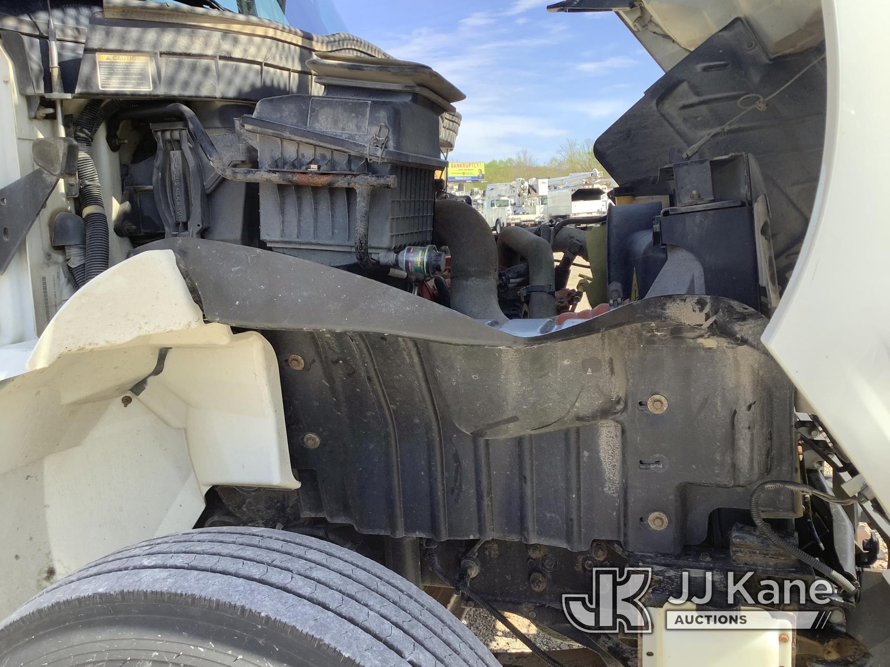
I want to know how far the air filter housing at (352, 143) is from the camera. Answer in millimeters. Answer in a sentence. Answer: From the viewpoint of this photo, the air filter housing at (352, 143) is 1737mm away.
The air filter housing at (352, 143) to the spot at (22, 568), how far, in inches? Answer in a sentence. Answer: As the crow flies, the air filter housing at (352, 143) to the spot at (22, 568) is 42.4in.
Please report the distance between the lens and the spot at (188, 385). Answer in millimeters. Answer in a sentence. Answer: In this image, the depth of the spot at (188, 385) is roughly 1778mm.
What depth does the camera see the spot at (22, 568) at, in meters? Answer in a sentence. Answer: The range from the camera to the spot at (22, 568) is 1.772m.
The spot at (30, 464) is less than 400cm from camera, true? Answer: yes
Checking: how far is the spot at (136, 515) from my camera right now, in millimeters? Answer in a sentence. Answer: The depth of the spot at (136, 515) is 1843mm.
